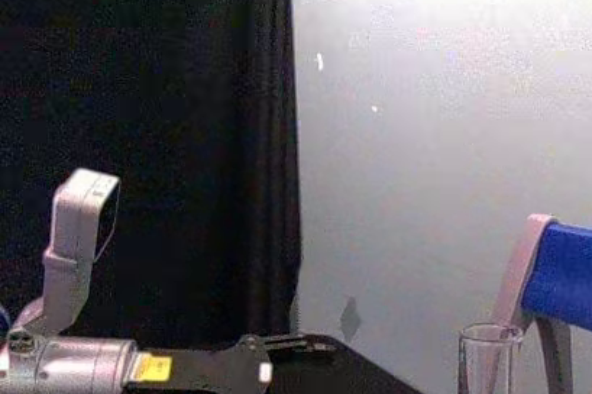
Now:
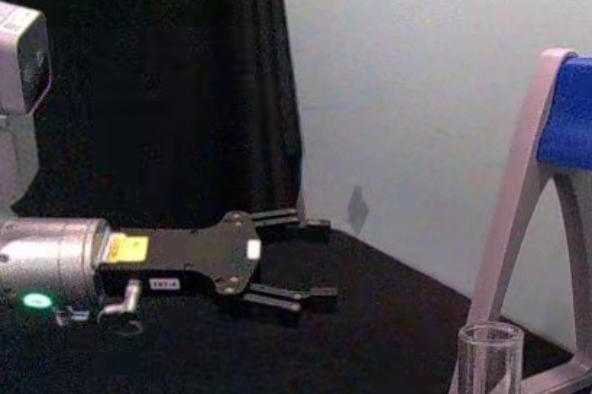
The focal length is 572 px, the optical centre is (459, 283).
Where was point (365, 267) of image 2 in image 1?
[355, 378]
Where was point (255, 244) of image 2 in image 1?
[267, 367]
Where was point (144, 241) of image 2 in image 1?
[167, 361]
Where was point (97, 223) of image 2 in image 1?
[129, 344]
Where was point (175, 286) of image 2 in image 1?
out of view
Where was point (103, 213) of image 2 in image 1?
[105, 312]
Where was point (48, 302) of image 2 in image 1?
out of view
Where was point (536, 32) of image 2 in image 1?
[523, 186]
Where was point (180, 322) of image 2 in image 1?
out of view
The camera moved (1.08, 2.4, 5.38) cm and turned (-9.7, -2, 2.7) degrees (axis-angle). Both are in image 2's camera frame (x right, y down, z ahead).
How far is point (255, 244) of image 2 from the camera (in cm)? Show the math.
In image 1: (267, 367)
Lens distortion: small
Without the rotation = (267, 367) rotated by (9.7, 2, -2.7) degrees = (293, 277)
Shift in x = 293 - 255 = 38 px
Pixels from centre = 293 - 459 = -166 px
Depth = (focal length * move right - pixels from centre * move ahead) / shift = (572 * 1.08 - (-166) * 5.38) / 38 = (617.76 - (-893.08)) / 38 = 1510.84 / 38 = 39.8 cm
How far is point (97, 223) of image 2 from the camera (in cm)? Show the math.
In image 1: (129, 344)
Lens distortion: small
Without the rotation = (129, 344) rotated by (9.7, 2, -2.7) degrees = (158, 261)
Shift in x = 158 - 97 = 61 px
Pixels from centre = 158 - 459 = -301 px
Depth = (focal length * move right - pixels from centre * move ahead) / shift = (572 * 1.08 - (-301) * 5.38) / 61 = (617.76 - (-1619.38)) / 61 = 2237.14 / 61 = 36.7 cm
